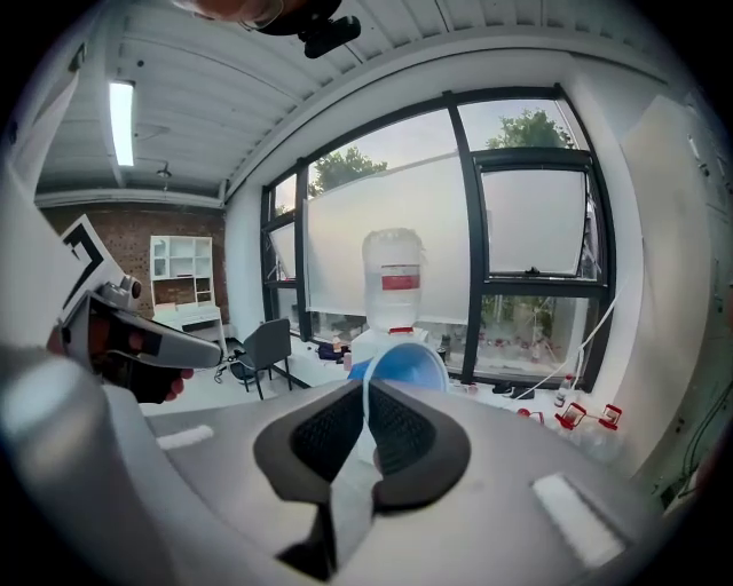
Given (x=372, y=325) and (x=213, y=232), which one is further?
(x=213, y=232)

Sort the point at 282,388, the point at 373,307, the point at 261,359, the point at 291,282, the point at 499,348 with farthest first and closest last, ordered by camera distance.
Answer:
the point at 291,282, the point at 282,388, the point at 261,359, the point at 499,348, the point at 373,307

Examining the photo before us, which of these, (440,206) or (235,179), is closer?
(440,206)

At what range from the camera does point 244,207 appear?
2.004 meters

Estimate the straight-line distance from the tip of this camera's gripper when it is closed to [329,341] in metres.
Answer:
1.787

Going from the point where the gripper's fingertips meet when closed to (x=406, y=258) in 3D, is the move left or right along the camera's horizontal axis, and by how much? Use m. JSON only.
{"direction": "right", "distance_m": 0.165}

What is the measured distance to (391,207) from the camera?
1.273 m

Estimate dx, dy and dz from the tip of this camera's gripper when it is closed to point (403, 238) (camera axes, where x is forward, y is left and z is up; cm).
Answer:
(55.1, -15.8, 27.2)

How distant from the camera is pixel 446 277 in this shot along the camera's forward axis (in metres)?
1.126

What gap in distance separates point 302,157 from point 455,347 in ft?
8.271

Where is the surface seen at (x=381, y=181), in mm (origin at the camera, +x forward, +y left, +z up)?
(1283, -135, 933)

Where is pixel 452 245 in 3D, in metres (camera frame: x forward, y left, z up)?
(1.074, -0.590, 0.327)

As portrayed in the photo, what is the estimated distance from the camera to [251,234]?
2.116 metres

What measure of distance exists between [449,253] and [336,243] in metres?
1.015

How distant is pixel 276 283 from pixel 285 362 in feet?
3.602

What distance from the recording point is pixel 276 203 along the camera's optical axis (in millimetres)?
2138

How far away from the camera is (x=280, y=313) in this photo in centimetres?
234.1

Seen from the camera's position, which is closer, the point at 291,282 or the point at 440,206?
the point at 440,206

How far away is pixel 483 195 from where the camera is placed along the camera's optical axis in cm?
86.6

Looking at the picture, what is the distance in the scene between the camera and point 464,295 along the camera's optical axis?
107.2 centimetres

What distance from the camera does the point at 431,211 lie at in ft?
3.673

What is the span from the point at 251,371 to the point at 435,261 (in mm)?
2187

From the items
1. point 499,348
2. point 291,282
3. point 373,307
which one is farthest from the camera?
point 291,282

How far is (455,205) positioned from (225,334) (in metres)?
3.735

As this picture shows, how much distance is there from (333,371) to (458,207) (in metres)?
1.524

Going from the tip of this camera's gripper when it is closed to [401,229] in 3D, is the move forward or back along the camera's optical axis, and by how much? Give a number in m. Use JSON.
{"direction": "forward", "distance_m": 0.554}

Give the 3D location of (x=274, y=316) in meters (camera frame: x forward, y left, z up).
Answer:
(2.428, 1.380, -0.342)
